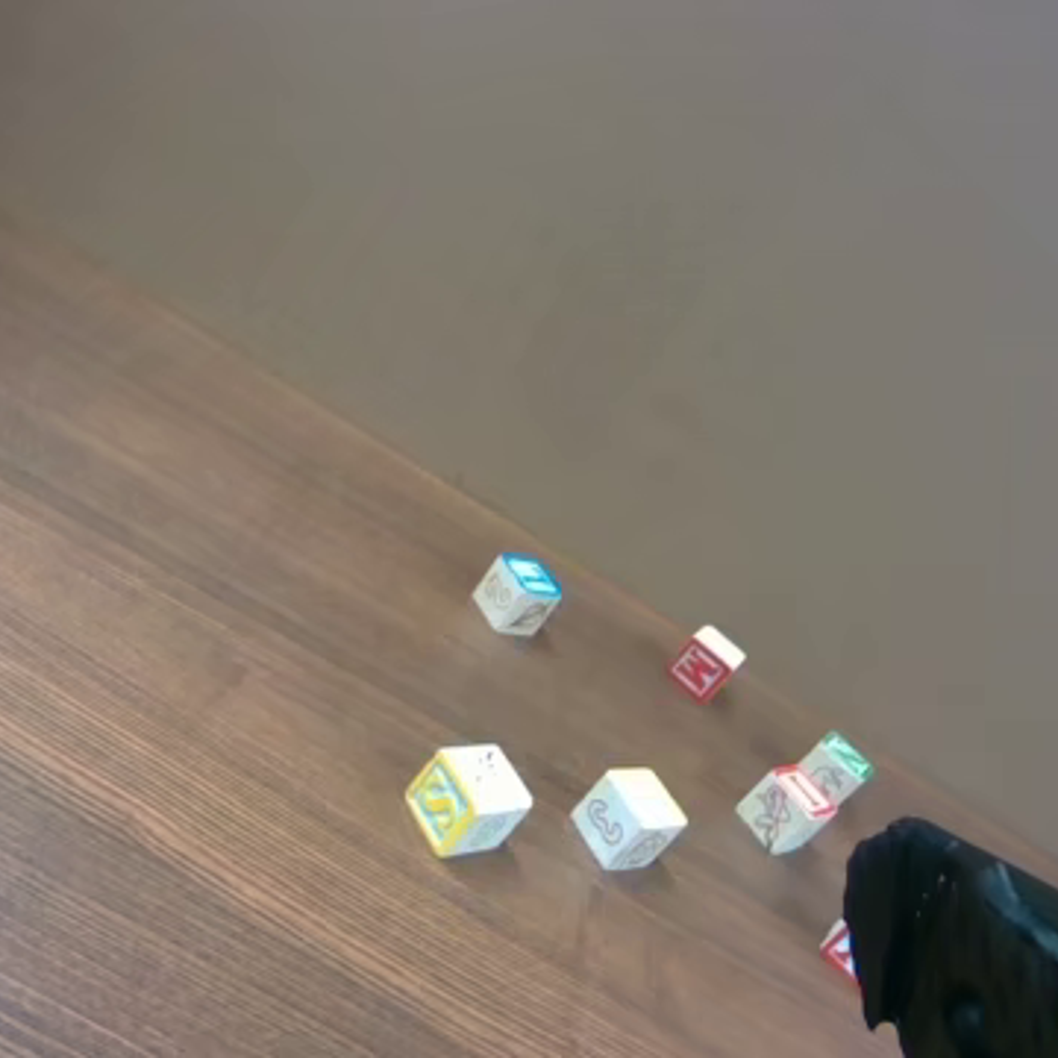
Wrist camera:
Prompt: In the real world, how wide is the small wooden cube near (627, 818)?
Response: roughly 4.0 cm

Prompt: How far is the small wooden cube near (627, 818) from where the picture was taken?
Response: I'd estimate 38.5 cm.

